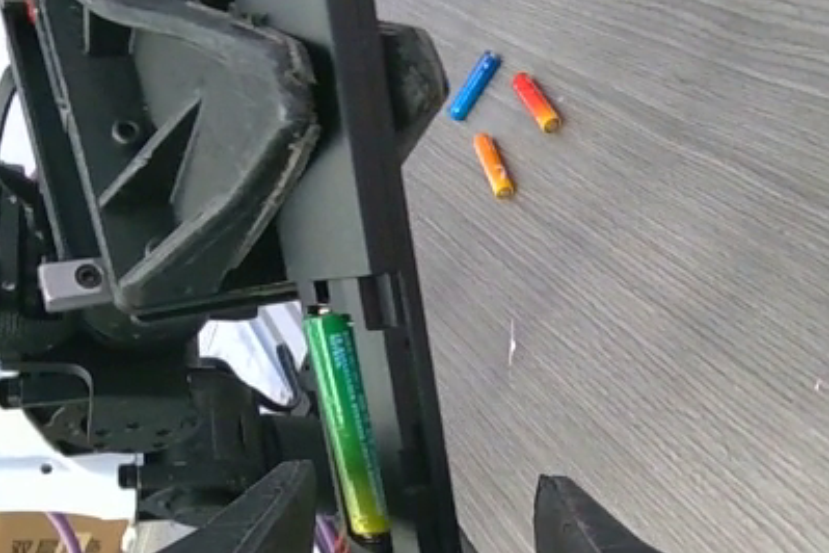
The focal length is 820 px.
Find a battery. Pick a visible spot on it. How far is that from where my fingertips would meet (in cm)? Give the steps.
Where the fingertips would meet: pixel (422, 484), depth ≈ 14.9 cm
Battery: pixel (331, 339), depth ≈ 14.7 cm
Forward = object depth − fingertip depth = 14.7 − 14.9 = -0.2 cm
Right of the fingertips ≈ -1.6 cm
Down from the fingertips ≈ -2.6 cm
Total distance = √(forward² + right² + down²) = √((-0.2)² + (-1.6)² + (-2.6)²) = 3.1 cm
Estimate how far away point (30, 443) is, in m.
0.344
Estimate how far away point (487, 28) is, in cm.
46.5
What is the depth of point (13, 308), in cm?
25.5
